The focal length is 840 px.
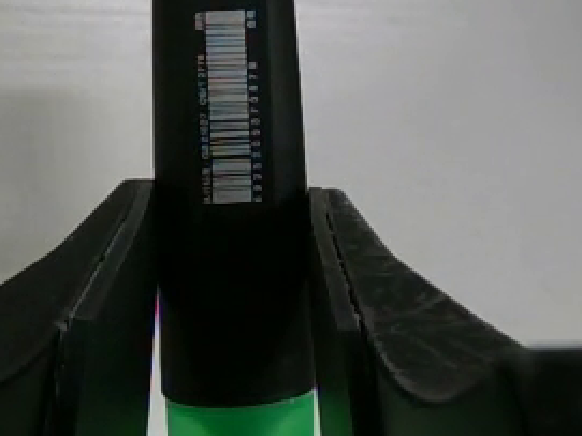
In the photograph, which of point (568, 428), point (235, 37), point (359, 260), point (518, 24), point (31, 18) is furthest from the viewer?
point (518, 24)

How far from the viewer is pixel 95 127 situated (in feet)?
0.731

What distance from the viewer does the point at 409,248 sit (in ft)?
0.880

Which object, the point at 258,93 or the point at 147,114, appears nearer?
the point at 258,93

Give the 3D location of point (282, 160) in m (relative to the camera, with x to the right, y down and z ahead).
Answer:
(-0.001, -0.010, 0.135)

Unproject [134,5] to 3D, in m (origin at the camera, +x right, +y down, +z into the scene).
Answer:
(-0.043, -0.058, 0.224)

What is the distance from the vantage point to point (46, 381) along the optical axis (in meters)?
0.071

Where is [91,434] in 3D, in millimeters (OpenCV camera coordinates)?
(-19, 21, 83)

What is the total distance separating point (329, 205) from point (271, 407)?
0.035 m

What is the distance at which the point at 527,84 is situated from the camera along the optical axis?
28.2 cm

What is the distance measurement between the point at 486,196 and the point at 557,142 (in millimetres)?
35

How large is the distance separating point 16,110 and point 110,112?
0.025 m

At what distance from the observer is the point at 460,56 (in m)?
0.270

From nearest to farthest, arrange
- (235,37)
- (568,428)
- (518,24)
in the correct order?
(568,428)
(235,37)
(518,24)

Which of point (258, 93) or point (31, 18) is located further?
point (31, 18)

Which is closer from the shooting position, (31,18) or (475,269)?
(31,18)

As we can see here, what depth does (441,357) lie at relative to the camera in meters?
0.076

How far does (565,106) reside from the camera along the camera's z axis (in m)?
0.291

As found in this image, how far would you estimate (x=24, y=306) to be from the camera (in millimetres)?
91

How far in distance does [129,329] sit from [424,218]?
0.177 metres

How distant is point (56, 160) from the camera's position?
21.9 centimetres

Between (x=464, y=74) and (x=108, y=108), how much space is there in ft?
0.385
